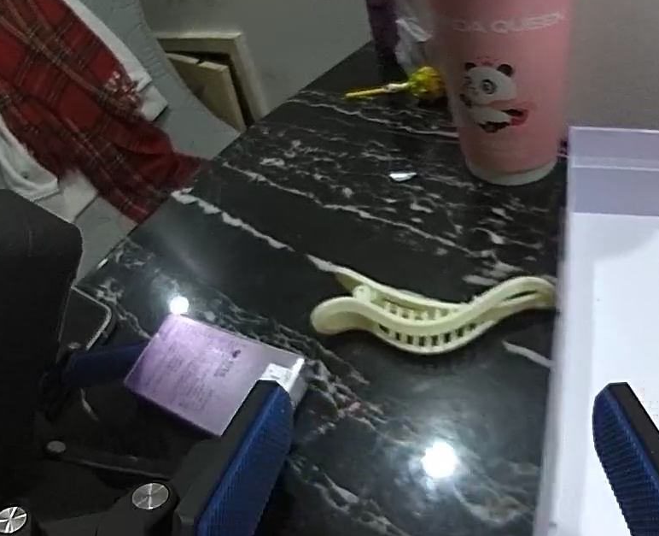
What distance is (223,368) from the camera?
0.243 m

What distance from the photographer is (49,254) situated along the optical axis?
0.127 metres

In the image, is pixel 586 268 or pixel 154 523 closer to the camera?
pixel 154 523

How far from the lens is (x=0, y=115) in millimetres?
703

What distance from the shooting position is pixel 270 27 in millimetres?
819

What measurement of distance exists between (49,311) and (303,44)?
76.0cm

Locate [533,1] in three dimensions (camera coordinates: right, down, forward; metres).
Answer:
(0.088, -0.122, 0.204)

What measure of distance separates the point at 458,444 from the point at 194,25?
1.000 m

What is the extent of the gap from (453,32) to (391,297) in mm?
133

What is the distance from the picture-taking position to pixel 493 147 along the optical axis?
0.910 ft

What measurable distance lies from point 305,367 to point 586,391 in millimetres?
123

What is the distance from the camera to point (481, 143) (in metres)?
0.281

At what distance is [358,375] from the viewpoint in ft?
0.786

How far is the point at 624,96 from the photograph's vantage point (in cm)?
25.9

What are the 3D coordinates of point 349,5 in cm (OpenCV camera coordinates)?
(1.5, -36.4, 67.3)

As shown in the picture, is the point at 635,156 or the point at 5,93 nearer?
the point at 635,156

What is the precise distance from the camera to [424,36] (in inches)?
14.19

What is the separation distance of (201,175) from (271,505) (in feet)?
0.873

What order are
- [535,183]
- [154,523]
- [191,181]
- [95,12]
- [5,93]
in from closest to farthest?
1. [154,523]
2. [535,183]
3. [191,181]
4. [5,93]
5. [95,12]

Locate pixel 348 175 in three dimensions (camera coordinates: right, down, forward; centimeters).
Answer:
(1.2, -6.1, 34.4)

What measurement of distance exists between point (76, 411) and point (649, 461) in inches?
11.30

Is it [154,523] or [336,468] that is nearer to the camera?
[154,523]

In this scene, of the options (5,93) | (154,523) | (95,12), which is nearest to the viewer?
(154,523)
